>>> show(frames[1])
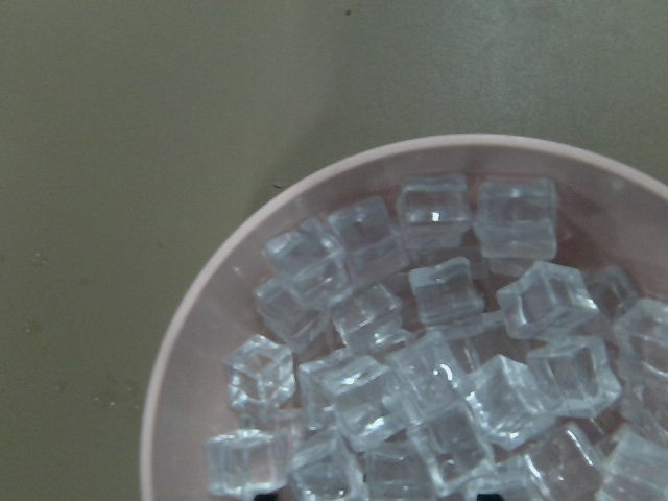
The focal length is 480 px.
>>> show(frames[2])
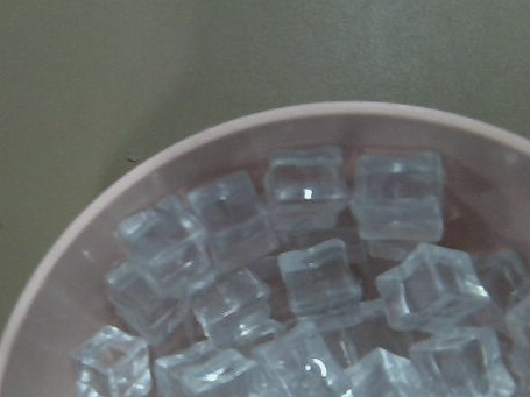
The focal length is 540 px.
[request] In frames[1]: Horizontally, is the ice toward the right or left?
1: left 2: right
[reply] 2
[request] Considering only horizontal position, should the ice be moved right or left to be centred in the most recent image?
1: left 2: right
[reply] 1
